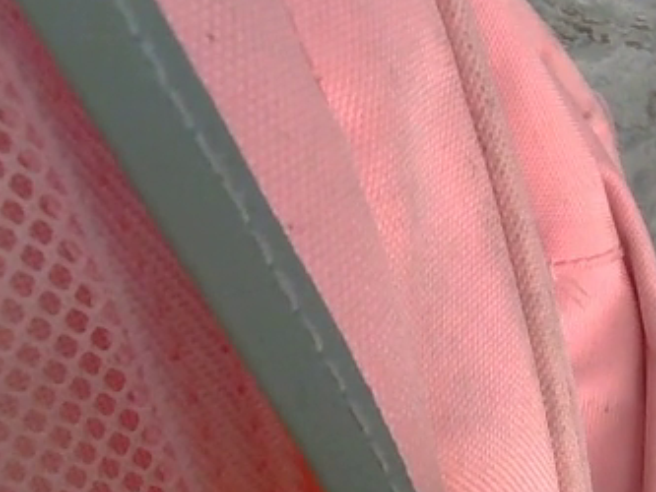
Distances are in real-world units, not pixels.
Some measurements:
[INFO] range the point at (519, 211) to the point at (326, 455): 75 millimetres
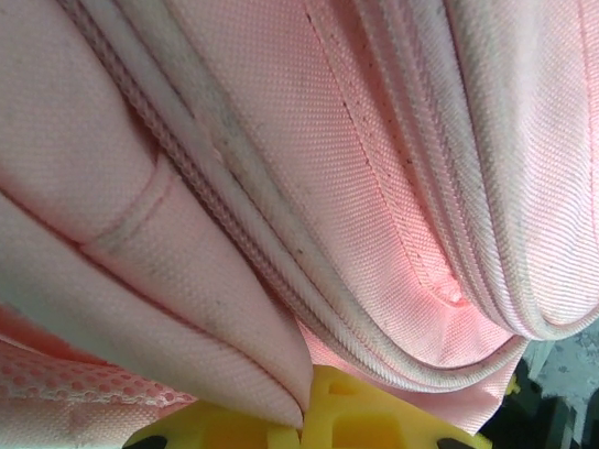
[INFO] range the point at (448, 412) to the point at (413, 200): 78 millimetres
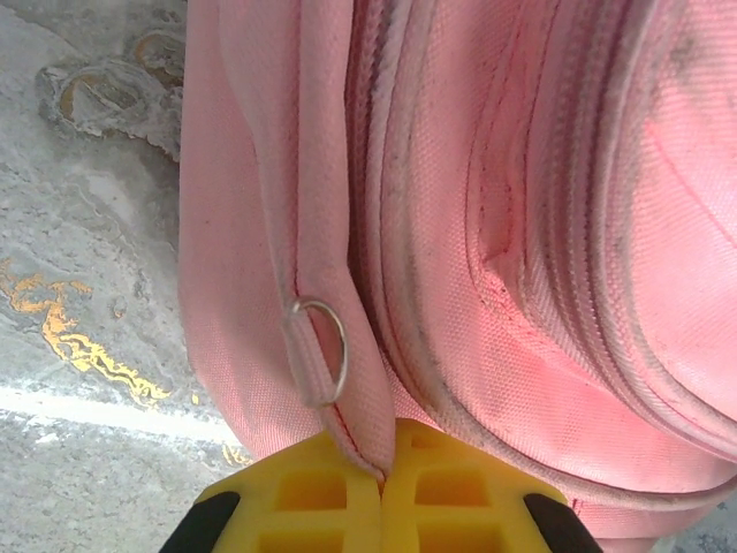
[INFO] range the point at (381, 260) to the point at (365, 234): 5 millimetres
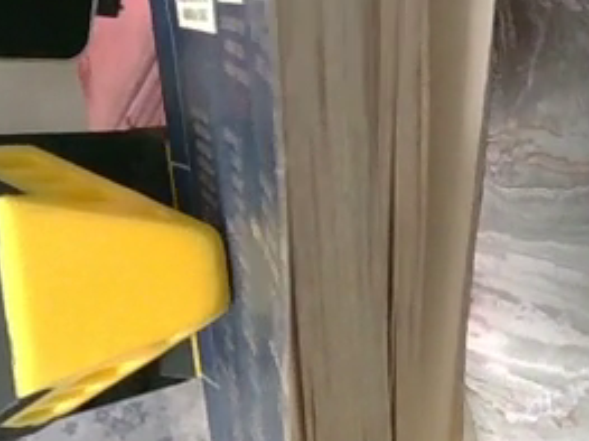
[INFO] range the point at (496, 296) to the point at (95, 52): 148 millimetres
